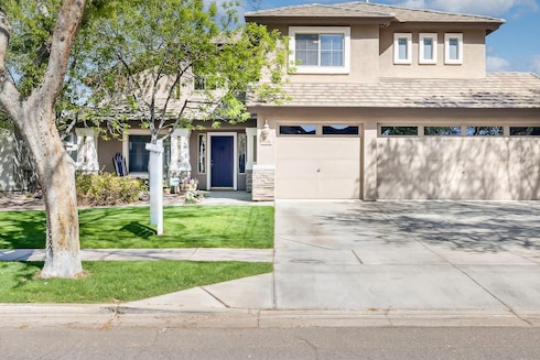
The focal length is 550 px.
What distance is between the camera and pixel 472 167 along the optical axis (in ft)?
59.9

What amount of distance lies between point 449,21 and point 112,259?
16.3m

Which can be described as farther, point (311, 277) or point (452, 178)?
point (452, 178)

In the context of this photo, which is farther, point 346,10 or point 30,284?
point 346,10

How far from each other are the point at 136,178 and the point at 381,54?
1041 centimetres

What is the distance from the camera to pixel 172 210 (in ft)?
51.6

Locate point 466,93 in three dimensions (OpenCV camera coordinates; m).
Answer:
(6.94, -3.07, 19.14)

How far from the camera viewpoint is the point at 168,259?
9.35 meters

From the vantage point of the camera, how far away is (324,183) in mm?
18366

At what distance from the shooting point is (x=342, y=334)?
19.8 feet

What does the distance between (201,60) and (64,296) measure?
29.1 feet

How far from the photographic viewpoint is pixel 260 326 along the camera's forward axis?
630 centimetres

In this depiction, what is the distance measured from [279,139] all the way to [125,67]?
5635 mm

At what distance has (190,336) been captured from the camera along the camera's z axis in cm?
597

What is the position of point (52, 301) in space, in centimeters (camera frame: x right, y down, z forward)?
(-267, 149, 680)

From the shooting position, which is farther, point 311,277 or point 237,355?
point 311,277

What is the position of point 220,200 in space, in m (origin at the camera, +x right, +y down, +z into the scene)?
(-1.66, 0.70, 18.52)

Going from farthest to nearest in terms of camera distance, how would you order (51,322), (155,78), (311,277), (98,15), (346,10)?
(346,10), (155,78), (98,15), (311,277), (51,322)

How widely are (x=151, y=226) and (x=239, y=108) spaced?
16.7 feet

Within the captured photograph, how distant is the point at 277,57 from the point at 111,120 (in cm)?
592

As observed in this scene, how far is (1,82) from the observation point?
25.1 feet

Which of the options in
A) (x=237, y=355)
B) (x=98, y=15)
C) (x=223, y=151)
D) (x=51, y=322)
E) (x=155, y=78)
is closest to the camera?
(x=237, y=355)

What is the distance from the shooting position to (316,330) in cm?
616
